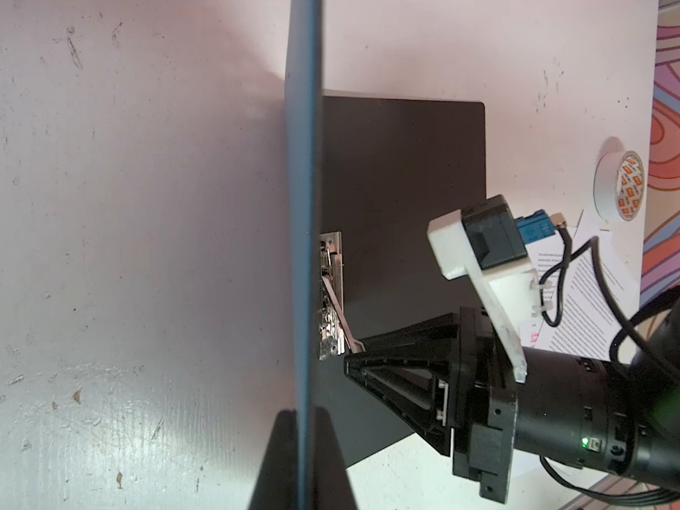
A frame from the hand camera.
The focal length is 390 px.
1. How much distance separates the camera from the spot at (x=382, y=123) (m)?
0.345 metres
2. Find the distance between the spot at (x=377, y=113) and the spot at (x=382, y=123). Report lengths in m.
0.010 metres
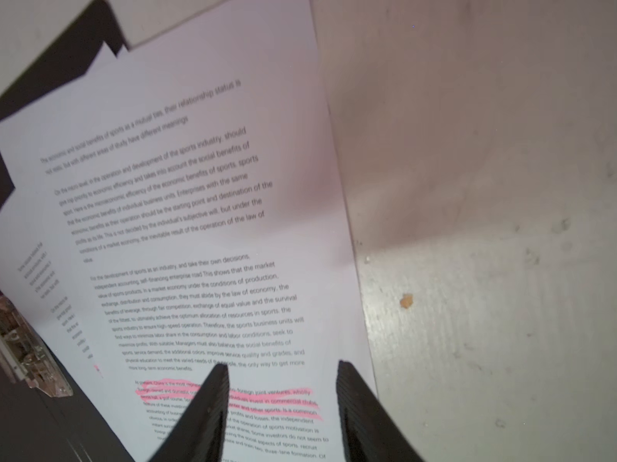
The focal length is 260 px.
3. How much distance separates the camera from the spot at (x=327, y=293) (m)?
0.140 metres
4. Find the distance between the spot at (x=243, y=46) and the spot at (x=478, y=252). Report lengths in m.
0.133 metres
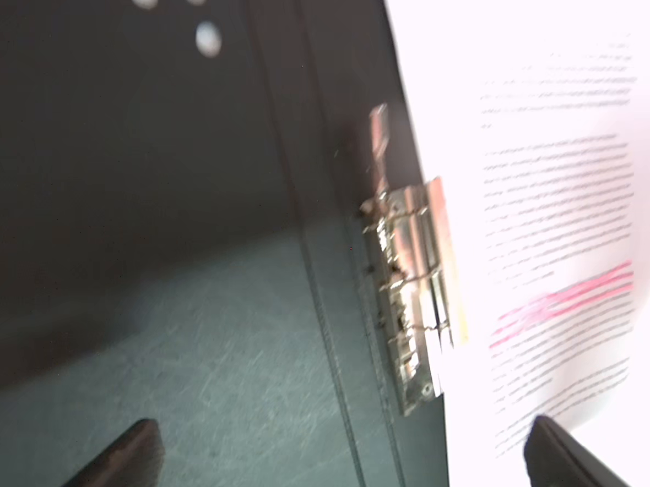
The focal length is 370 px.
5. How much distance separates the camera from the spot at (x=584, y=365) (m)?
0.249 metres
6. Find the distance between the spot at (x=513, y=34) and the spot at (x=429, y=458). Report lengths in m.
0.209 metres
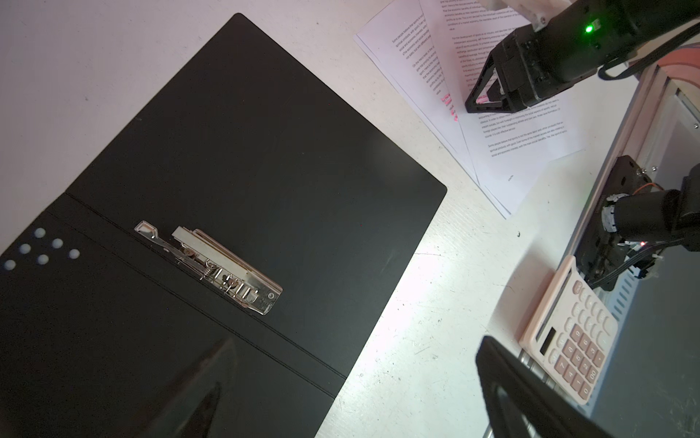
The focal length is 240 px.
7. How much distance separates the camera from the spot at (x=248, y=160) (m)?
0.256 metres
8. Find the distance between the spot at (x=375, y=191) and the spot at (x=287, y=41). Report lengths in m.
0.188 metres
